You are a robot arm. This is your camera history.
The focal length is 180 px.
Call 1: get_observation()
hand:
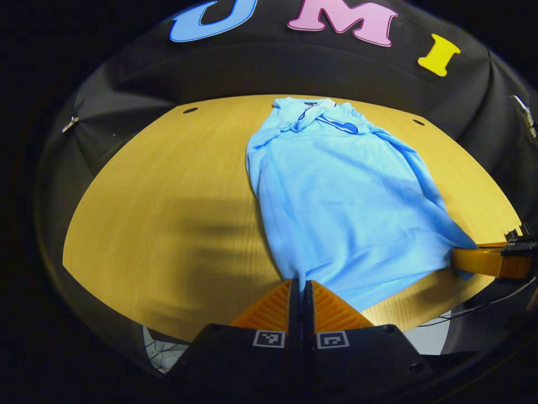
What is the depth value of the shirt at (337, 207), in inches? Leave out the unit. 7.2
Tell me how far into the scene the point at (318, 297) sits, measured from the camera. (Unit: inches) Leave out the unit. 4.1
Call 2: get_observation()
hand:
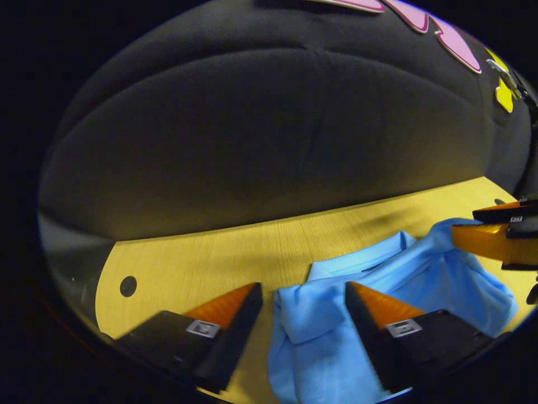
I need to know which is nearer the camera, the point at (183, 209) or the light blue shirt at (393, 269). light blue shirt at (393, 269)
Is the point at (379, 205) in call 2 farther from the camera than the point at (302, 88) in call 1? No
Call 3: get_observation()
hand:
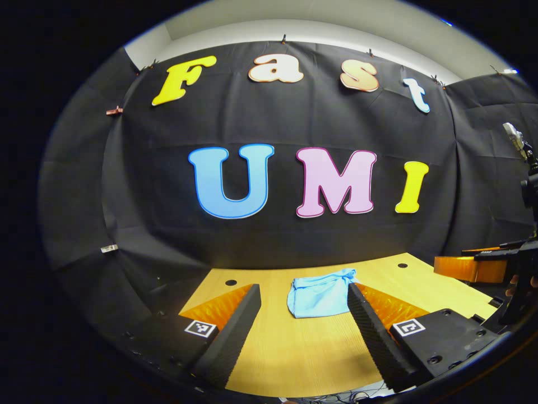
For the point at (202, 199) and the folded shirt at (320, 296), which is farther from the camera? point at (202, 199)
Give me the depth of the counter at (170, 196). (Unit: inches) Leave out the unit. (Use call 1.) 8.7
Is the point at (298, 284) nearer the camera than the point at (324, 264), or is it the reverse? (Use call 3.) point at (298, 284)
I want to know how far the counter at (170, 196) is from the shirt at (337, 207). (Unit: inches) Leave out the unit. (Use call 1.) 8.5
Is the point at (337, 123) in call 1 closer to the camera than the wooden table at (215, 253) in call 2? No
